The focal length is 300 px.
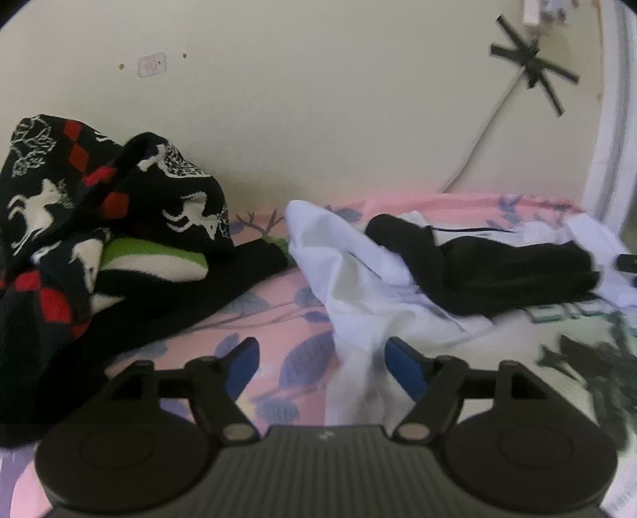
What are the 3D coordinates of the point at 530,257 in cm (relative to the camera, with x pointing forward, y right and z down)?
(23.7, 19.8, -1.5)

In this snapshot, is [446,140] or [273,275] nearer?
[273,275]

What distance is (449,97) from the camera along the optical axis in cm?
31.1

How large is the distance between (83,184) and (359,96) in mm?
296

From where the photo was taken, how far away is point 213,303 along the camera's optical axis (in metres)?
0.221

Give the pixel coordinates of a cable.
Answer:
[483, 130]

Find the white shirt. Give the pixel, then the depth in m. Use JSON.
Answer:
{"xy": [350, 279], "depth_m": 0.218}

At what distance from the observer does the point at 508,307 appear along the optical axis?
19.1 cm

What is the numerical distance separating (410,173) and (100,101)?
0.403 meters

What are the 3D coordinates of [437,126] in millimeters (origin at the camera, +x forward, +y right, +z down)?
(333, 147, -189)

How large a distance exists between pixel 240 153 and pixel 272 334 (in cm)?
22.0

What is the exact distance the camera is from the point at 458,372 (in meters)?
0.087

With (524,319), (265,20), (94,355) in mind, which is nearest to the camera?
(94,355)

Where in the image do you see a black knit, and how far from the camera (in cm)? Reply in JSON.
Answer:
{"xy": [79, 207], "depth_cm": 15.9}

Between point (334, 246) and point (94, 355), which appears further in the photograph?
point (334, 246)

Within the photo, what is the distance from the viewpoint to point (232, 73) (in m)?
0.260

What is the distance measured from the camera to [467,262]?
0.234m

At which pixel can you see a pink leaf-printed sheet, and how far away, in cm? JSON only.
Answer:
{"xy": [286, 318], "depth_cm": 21.9}

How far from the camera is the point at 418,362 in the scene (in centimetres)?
10.7

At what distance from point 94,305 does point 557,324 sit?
0.331 metres

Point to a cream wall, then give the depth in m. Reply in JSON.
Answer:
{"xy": [318, 99], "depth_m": 0.295}

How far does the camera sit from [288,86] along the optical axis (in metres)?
0.280

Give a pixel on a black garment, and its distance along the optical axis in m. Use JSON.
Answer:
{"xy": [497, 271], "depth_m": 0.231}
